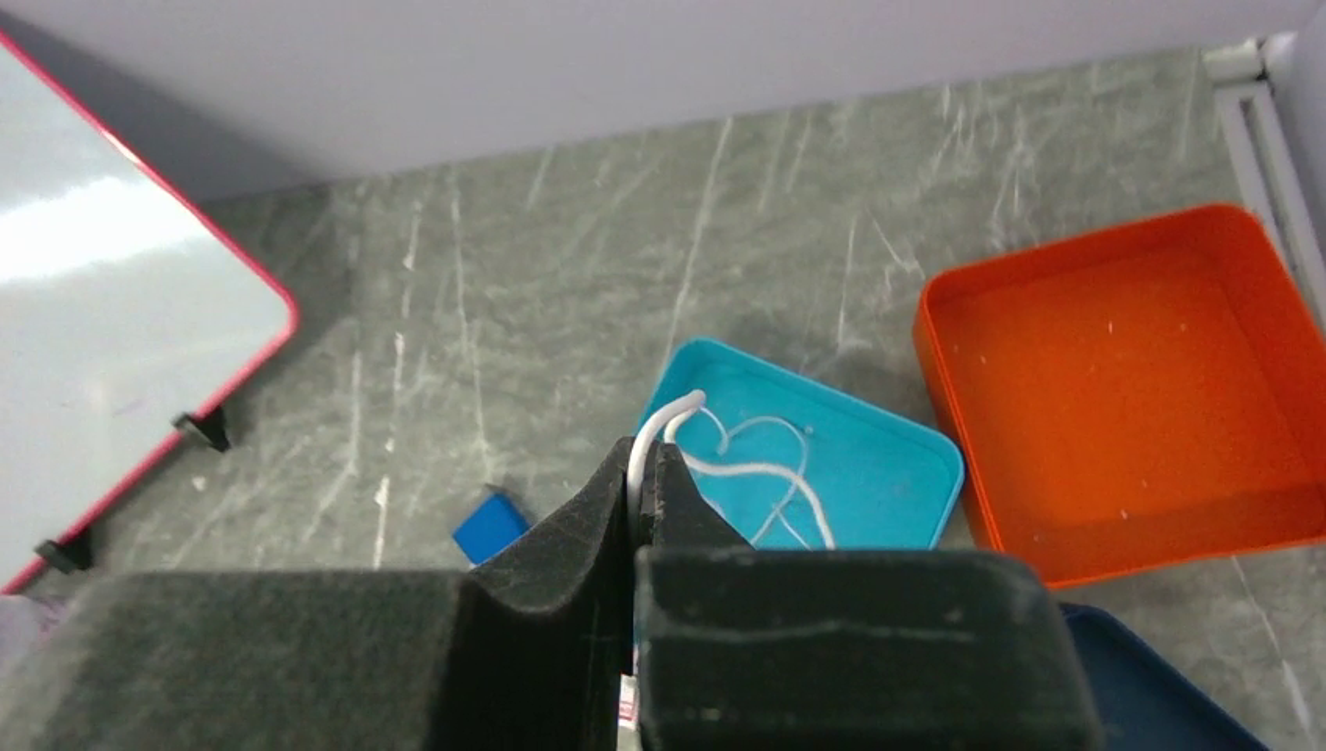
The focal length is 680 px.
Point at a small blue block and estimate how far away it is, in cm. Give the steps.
Position in the image: (494, 524)
Edges: (461, 549), (516, 507)
Apparent size = √((516 − 461)² + (549 − 507)²) = 69 px
Actual size ≈ 4.7 cm
Distance from the camera = focal length × actual size ÷ apparent size = 680 × 4.7 ÷ 69 = 46.3 cm
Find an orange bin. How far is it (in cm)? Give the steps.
Position in the image: (1120, 351)
Edges: (1093, 234), (1172, 563)
Apparent size = √((1172 − 1093)² + (563 − 234)²) = 338 px
Actual size ≈ 19.4 cm
Distance from the camera = focal length × actual size ÷ apparent size = 680 × 19.4 ÷ 338 = 39.0 cm
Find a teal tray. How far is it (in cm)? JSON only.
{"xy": [881, 476], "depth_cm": 42.8}
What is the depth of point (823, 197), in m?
0.495
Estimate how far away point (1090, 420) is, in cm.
40.9
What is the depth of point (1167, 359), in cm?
40.8
